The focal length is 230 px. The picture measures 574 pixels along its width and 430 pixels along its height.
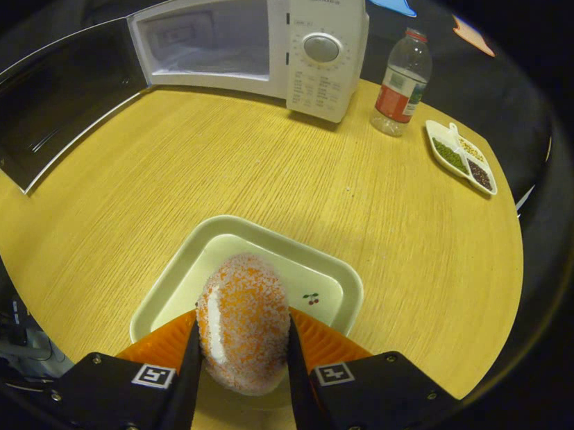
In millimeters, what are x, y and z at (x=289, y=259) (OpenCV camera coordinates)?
(3, 42, 182)

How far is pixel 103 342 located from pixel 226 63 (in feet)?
1.657

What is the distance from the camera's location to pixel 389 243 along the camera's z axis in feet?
0.674

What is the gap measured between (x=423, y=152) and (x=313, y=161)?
0.678ft

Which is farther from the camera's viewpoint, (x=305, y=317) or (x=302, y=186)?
(x=302, y=186)

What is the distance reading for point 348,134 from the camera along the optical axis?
29.2 centimetres

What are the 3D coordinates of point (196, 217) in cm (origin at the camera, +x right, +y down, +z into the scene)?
(-8.3, 0.2, 19.4)

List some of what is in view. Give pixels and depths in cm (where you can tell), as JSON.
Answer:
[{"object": "white microwave oven", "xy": [321, 49]}, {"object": "clear plastic bottle", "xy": [402, 80]}, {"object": "food", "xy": [244, 323], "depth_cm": 9.9}, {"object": "cream square tray", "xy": [331, 278], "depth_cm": 17.7}, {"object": "small white divided dish", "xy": [461, 157]}, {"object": "round wooden table", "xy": [282, 174], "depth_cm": 23.5}]

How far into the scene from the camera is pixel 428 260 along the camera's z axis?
0.201 metres

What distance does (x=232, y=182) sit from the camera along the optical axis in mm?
221

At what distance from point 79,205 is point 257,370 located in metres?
0.270

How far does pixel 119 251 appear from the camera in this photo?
6.37 inches

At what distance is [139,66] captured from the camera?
0.266 meters

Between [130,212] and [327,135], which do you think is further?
[327,135]

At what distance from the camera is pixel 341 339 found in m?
0.102

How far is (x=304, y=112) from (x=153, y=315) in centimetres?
31.9

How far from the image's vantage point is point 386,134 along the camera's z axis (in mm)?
310
